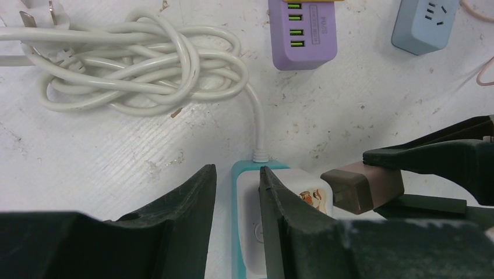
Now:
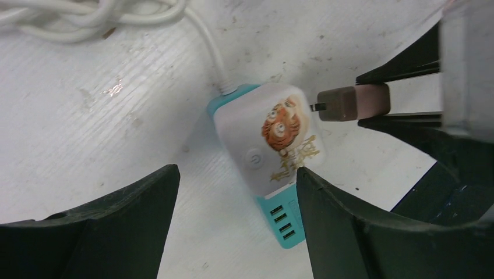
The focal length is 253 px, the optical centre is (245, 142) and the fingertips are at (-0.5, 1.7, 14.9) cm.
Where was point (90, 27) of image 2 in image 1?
[168, 104]
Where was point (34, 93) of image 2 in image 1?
[111, 164]
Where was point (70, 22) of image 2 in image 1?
[151, 99]
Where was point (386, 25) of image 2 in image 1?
[422, 94]
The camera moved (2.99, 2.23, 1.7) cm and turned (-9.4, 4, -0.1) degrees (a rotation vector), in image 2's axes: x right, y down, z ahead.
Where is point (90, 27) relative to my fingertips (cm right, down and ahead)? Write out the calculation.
In image 1: (168, 104)
Lens distortion: small
Corrected for the turn = (168, 104) rotated by (9.4, -4, 0.1) degrees = (145, 58)
Shift in x = 145 − 90 = 55 px
Pixels from centre = 145 − 245 = -100 px
Depth = (focal length × move right − pixels from centre × move ahead) / shift = (253 × 2.99 − (-100) × 1.7) / 55 = (756.47 − (-170)) / 55 = 926.47 / 55 = 16.8 cm
Right of the camera ≈ -10.5 cm
Down from the camera ≈ -7.8 cm
From the fingertips = (right, down, depth) − fingertips = (-10.5, -7.8, 16.8) − (-0.5, 1.7, 14.9) = (-10.0, -9.5, 1.9) cm
Between the fingers? no
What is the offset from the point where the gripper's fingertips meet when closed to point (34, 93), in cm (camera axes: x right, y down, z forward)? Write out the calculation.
In image 1: (111, 164)
Lens distortion: small
Corrected for the turn = (111, 164) rotated by (9.4, -4, 0.1) degrees = (88, 122)
Shift in x = 88 − 34 = 54 px
Pixels from centre = 88 − 245 = -157 px
Depth = (focal length × move right − pixels from centre × move ahead) / shift = (253 × 2.99 − (-157) × 1.7) / 54 = (756.47 − (-266.9)) / 54 = 1023.37 / 54 = 19.0 cm
Right of the camera ≈ -16.1 cm
Down from the camera ≈ -3.7 cm
From the fingertips = (right, down, depth) − fingertips = (-16.1, -3.7, 19.0) − (-0.5, 1.7, 14.9) = (-15.6, -5.4, 4.1) cm
Between the fingers? no
